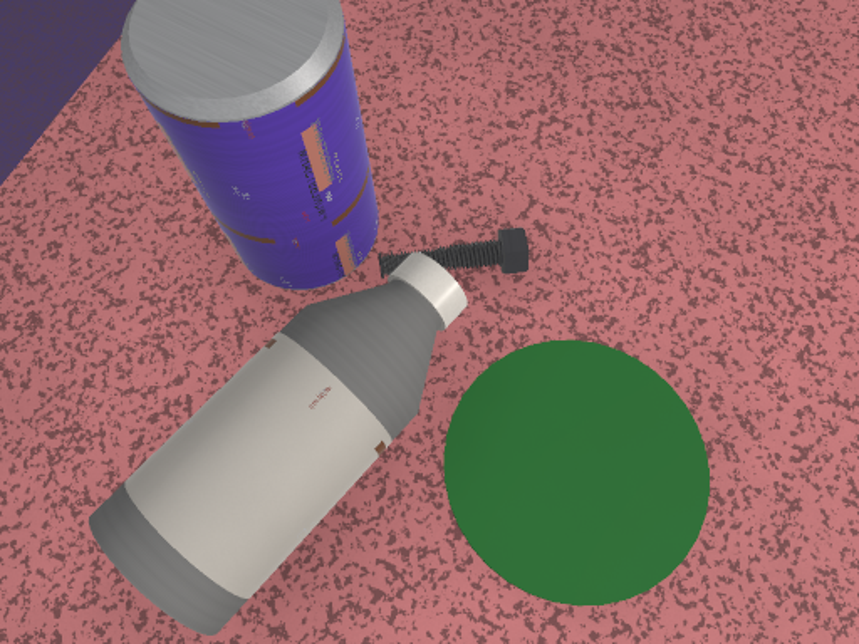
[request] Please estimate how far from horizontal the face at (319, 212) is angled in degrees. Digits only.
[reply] 90
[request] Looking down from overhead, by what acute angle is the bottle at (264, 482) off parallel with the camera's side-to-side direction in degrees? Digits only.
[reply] 48
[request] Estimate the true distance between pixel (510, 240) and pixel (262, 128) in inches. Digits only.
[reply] 5
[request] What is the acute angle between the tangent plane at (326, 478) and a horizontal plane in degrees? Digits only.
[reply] 60
